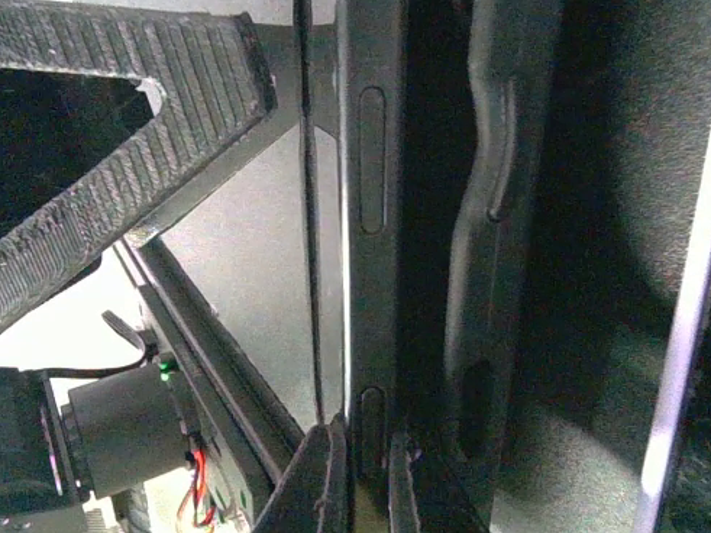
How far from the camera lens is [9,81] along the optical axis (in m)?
0.13

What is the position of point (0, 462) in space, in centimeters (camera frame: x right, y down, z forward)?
(-16.0, 8.8, 25.3)

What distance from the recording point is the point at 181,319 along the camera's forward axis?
0.32m

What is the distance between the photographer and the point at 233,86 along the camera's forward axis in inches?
3.23

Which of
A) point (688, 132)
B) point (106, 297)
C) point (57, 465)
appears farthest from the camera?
point (106, 297)

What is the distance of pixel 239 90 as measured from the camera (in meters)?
0.08

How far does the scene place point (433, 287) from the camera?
0.10 m

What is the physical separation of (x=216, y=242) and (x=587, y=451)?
0.610 ft

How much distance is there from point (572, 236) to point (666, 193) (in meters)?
0.02

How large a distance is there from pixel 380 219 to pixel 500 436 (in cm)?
4.4

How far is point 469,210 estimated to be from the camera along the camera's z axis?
3.19 inches

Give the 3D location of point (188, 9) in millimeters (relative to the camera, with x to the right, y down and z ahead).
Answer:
(-63, -97, 210)

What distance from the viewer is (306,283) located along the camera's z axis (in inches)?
6.88

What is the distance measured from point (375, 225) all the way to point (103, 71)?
0.150 ft

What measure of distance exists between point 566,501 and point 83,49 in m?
0.11

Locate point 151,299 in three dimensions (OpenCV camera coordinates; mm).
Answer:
(-133, 21, 368)

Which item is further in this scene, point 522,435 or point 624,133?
point 522,435

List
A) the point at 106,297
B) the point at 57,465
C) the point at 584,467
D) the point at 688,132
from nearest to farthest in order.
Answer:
the point at 688,132
the point at 584,467
the point at 57,465
the point at 106,297

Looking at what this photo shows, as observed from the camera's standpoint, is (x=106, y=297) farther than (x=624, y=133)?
Yes

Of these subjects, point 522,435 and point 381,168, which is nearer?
point 381,168

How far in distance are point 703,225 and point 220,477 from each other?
0.28 m

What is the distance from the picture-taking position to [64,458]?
27.9cm

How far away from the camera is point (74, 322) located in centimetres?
60.8
